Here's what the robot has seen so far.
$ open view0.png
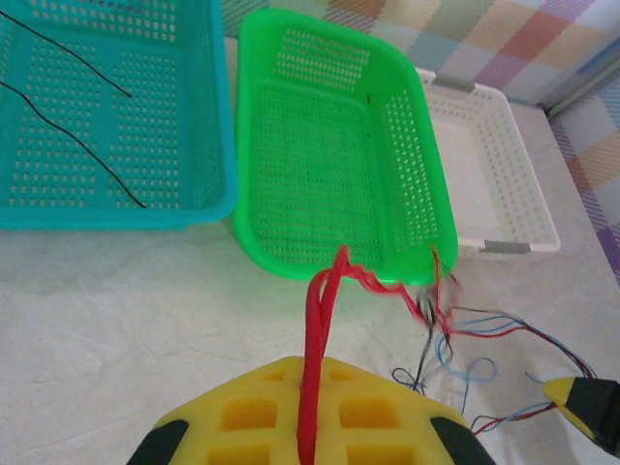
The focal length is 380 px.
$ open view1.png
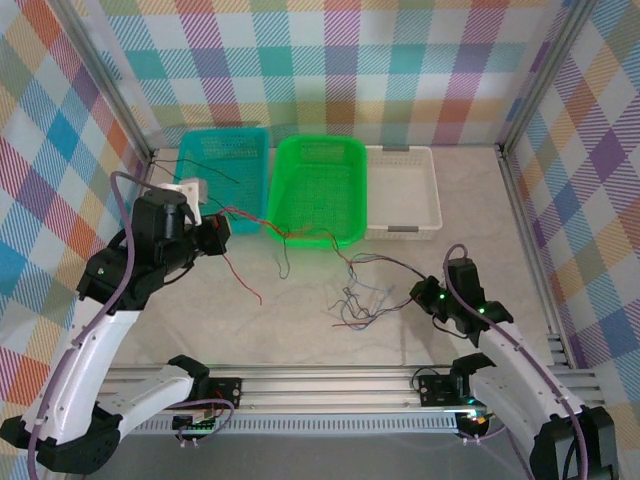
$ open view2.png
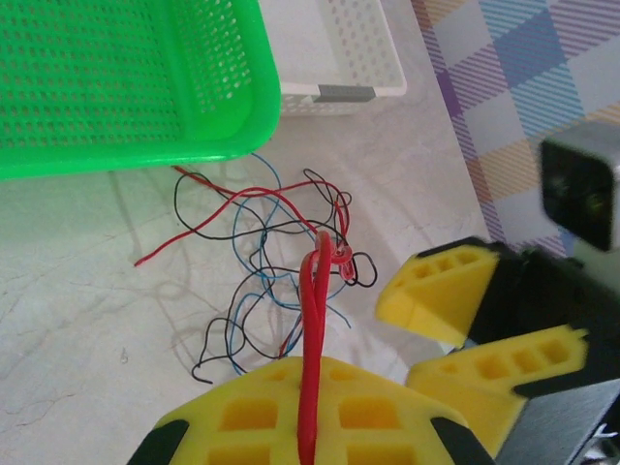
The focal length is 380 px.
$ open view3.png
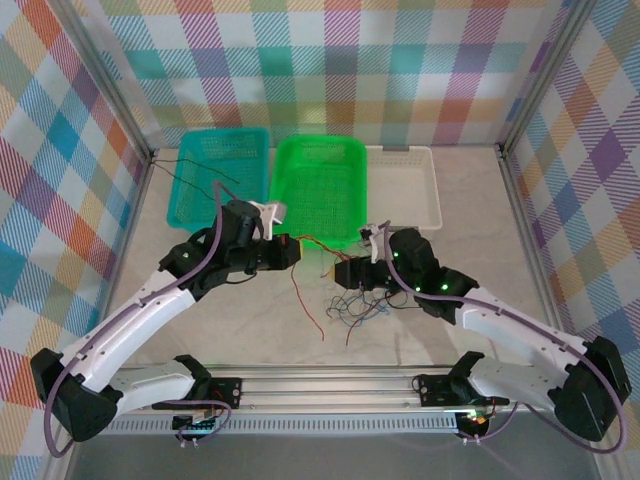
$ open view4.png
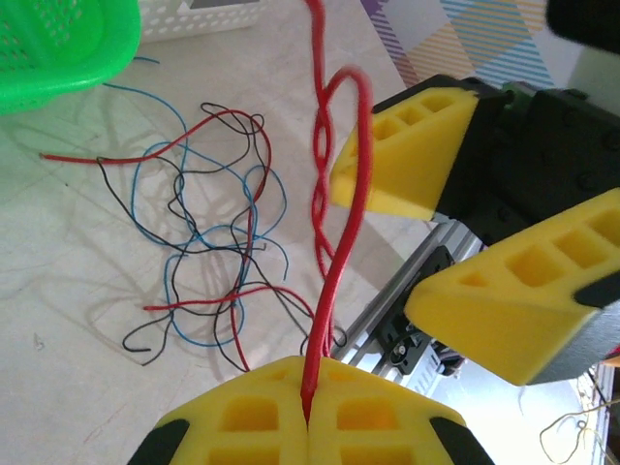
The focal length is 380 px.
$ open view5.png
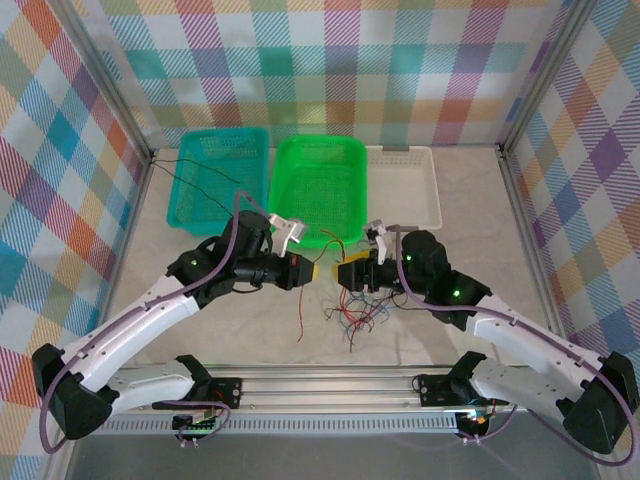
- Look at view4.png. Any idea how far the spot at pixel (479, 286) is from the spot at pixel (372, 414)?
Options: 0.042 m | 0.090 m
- 0.042 m
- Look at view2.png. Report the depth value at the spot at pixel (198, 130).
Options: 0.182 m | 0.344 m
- 0.344 m
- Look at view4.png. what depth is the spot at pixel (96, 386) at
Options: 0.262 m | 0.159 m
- 0.262 m
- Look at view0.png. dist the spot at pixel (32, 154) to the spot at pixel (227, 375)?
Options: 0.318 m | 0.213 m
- 0.318 m
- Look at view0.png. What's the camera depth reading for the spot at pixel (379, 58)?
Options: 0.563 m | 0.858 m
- 0.563 m
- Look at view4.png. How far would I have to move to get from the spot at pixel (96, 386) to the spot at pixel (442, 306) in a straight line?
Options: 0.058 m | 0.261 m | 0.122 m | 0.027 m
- 0.261 m
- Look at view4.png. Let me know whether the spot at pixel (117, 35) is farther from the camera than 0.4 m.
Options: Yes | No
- No
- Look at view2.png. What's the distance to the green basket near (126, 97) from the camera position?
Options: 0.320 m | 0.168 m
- 0.320 m
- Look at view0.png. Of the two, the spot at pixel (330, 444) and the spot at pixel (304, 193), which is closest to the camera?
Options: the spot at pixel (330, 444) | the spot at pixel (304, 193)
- the spot at pixel (330, 444)
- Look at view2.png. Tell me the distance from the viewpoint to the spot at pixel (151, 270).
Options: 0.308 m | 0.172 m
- 0.308 m
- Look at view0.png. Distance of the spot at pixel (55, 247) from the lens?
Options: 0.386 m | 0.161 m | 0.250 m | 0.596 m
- 0.386 m
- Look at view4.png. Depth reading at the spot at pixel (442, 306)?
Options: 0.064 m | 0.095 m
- 0.095 m
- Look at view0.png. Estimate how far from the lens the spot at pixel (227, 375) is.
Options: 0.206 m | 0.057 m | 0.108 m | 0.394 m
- 0.394 m
